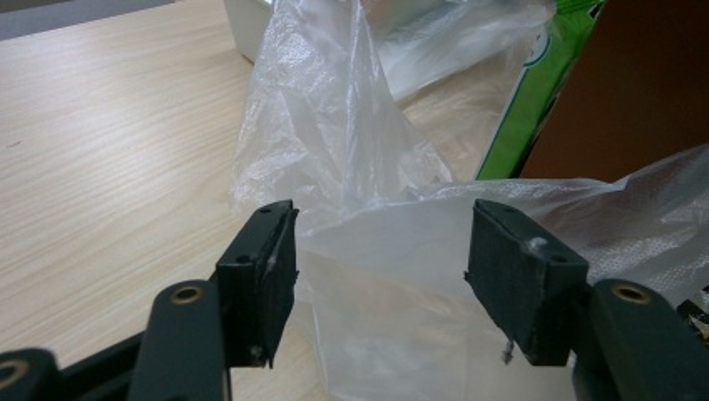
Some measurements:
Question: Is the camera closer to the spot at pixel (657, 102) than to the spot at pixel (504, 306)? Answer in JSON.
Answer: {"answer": false}

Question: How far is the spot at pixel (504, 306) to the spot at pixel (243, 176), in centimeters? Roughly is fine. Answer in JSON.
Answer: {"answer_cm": 10}

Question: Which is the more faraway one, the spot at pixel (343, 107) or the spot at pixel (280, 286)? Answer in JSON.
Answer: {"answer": "spot at pixel (343, 107)"}

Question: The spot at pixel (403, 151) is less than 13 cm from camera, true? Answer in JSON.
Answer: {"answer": false}

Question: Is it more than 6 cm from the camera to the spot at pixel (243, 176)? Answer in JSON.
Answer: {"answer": true}

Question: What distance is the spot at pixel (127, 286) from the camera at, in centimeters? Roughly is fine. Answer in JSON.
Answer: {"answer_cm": 20}

